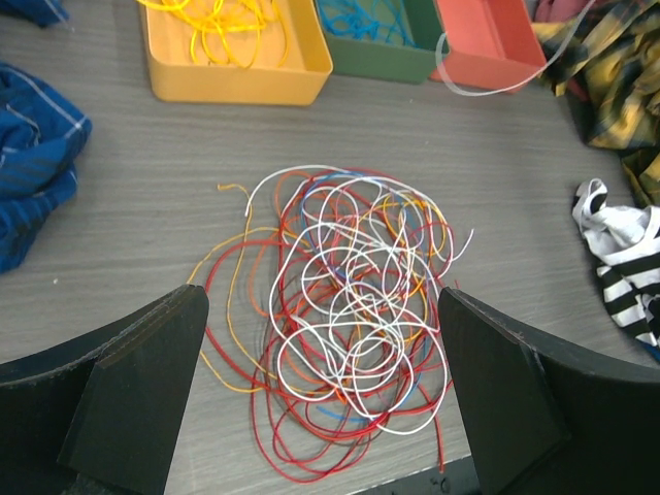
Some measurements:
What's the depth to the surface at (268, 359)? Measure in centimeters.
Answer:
I'd say 36.7 centimeters.
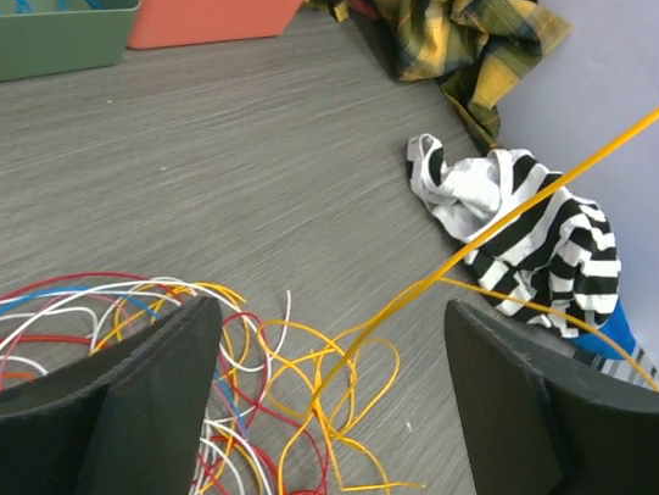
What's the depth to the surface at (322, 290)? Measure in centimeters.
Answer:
I'd say 39.3 centimeters.
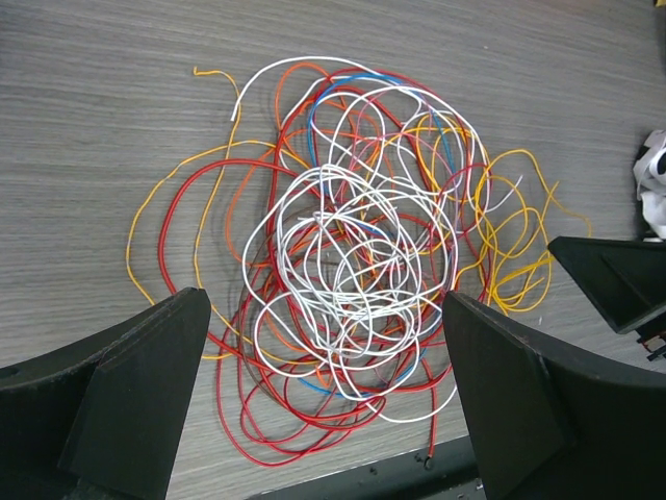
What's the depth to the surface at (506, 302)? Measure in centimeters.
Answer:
I'd say 39.9 centimeters.
